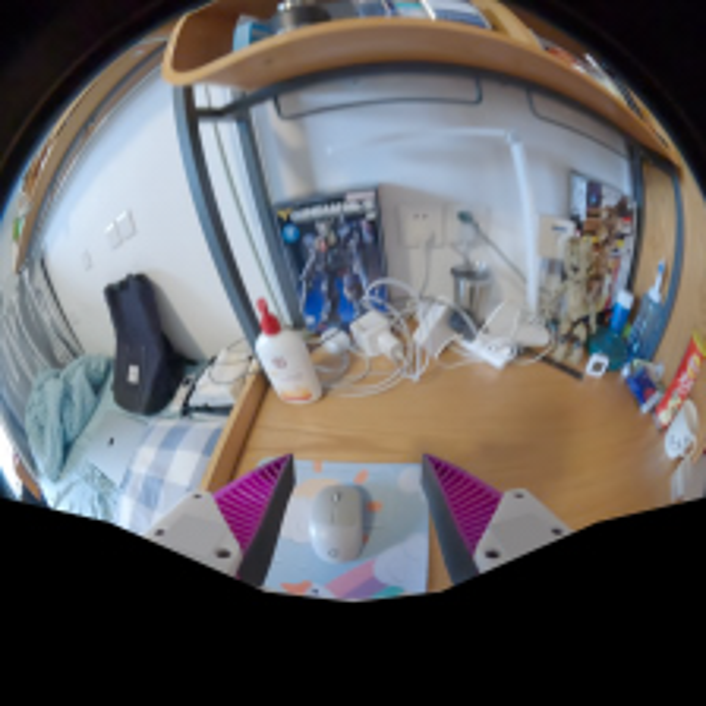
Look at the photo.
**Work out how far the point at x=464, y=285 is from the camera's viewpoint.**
Approx. 0.597 meters

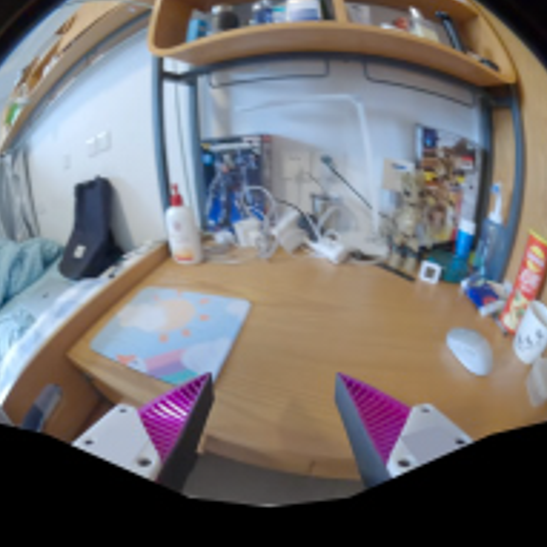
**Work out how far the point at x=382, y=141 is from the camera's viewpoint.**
Approx. 0.591 meters

